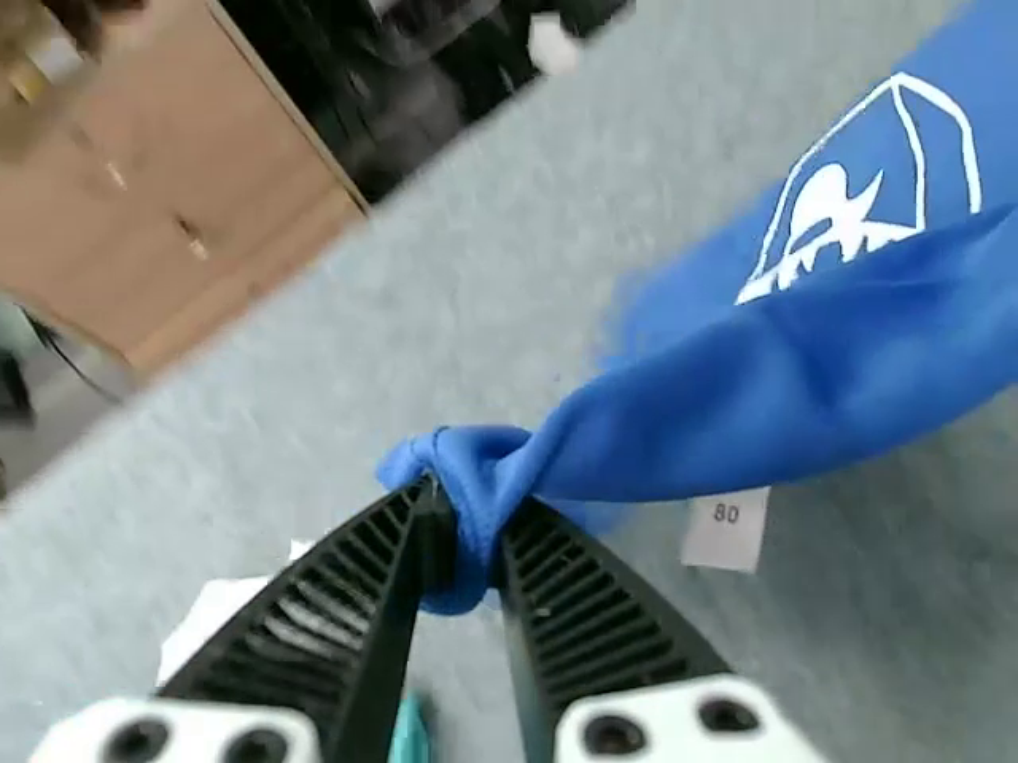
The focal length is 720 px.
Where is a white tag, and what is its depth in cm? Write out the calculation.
Location: (726, 523)
Edge pixels: (690, 521), (762, 530)
Span in the image = √((762 - 690)² + (530 - 521)²) = 73 px
Real span ≈ 3.5 cm
Depth = focal length · real span / span in the image = 720 · 3.5 / 73 = 34.5 cm
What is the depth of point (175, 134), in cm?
114.9
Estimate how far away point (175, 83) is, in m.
1.101
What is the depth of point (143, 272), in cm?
127.4
